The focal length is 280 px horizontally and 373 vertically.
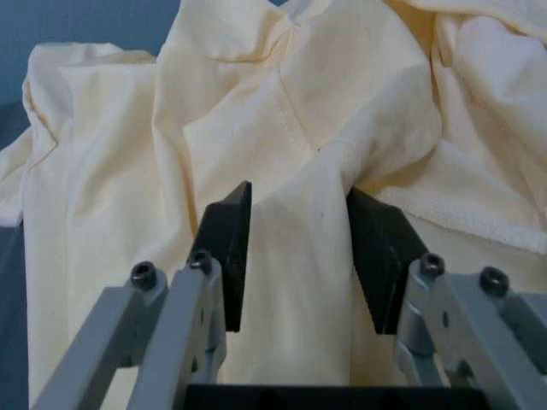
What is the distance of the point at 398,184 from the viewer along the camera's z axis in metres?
0.15

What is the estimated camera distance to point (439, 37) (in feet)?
0.57

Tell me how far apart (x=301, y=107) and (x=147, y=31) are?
0.43m

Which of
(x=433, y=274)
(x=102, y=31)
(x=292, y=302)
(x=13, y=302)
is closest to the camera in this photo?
(x=433, y=274)

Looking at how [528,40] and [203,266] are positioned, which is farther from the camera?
[528,40]

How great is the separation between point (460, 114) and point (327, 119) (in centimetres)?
7.7

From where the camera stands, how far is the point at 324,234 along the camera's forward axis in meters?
0.12

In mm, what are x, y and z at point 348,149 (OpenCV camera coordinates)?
(36, -20, 130)

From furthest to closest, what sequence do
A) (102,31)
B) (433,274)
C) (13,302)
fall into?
(102,31) > (13,302) > (433,274)

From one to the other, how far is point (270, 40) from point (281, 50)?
0.048 ft

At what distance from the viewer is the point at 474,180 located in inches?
5.54

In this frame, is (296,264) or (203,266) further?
(296,264)

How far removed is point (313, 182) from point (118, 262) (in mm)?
110

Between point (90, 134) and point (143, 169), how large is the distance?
0.05 metres

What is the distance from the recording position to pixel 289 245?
0.419 feet

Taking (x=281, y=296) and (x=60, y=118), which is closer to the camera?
(x=281, y=296)

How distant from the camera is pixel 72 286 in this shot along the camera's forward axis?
149 millimetres

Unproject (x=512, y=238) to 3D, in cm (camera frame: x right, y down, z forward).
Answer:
(11.5, 1.2, 13.1)

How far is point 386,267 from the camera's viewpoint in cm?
9.3

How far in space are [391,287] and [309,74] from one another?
0.328 feet

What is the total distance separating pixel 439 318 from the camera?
74 mm

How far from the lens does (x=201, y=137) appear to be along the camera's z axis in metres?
0.17

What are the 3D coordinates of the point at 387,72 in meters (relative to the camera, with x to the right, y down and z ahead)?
(0.066, -0.057, 0.156)
